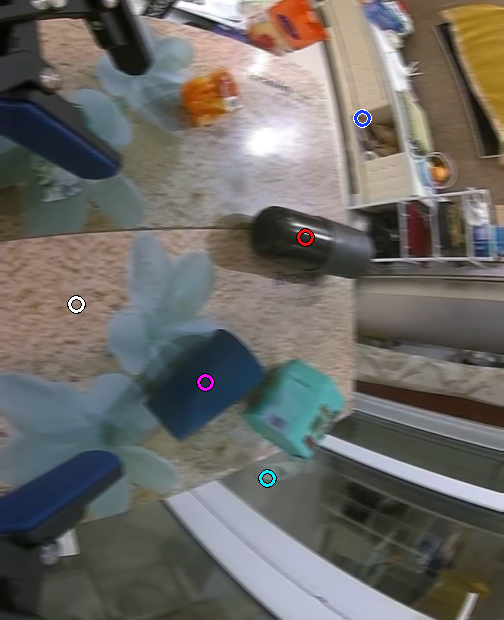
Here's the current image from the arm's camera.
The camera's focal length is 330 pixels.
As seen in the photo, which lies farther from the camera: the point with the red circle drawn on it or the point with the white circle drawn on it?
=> the point with the red circle drawn on it
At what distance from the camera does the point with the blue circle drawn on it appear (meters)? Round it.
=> 1.7 m
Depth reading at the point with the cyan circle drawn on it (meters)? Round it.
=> 1.5 m
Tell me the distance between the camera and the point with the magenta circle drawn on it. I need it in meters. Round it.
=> 0.3 m
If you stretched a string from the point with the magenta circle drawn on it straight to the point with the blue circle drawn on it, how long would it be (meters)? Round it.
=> 2.0 m
